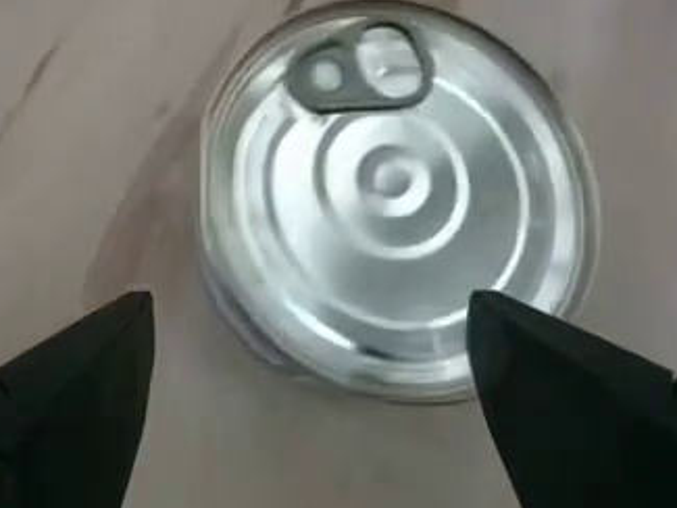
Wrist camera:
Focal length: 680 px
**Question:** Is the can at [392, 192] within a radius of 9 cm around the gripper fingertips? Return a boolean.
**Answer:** True

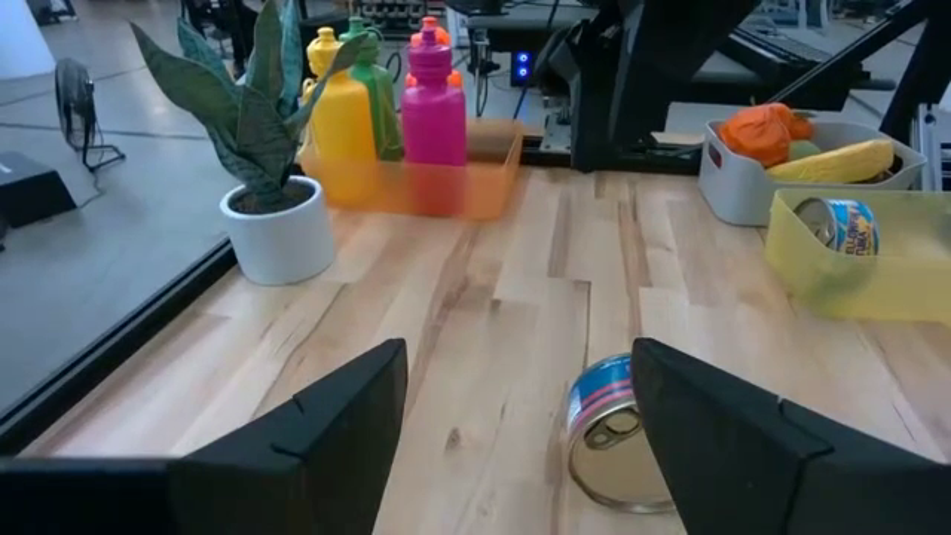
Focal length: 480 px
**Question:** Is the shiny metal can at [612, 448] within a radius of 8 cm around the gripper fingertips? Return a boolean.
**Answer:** False

